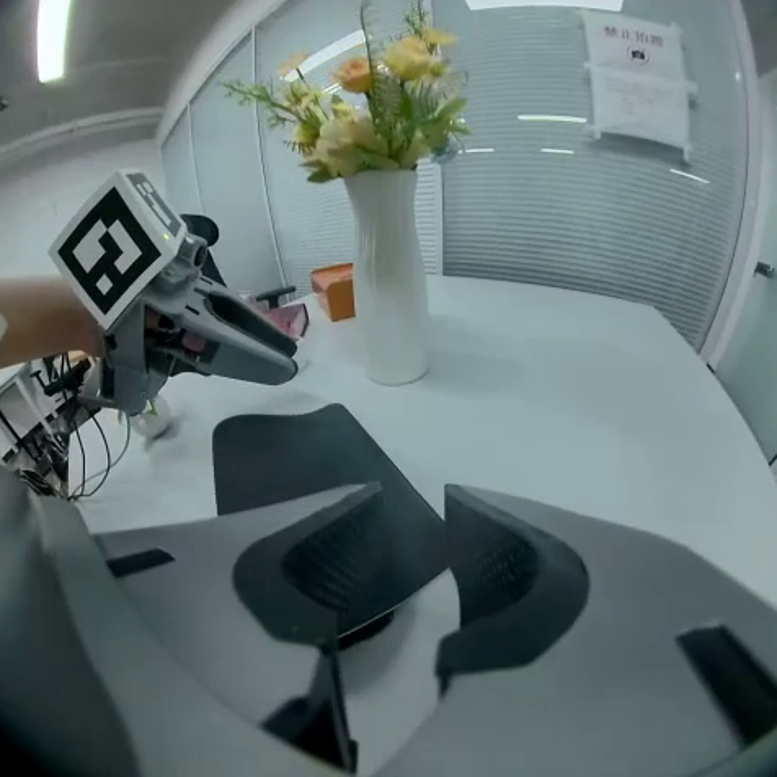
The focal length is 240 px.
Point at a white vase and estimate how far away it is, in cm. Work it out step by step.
Pixel: (392, 312)
Edge pixels: (352, 280), (424, 274)
Apparent span = √((424 - 352)² + (280 - 274)²) = 72 px
Real span ≈ 7.8 cm
Depth = focal length · real span / apparent span = 240 · 7.8 / 72 = 26.0 cm
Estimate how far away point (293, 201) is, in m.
1.123
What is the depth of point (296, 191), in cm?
108.1
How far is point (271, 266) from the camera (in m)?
1.452
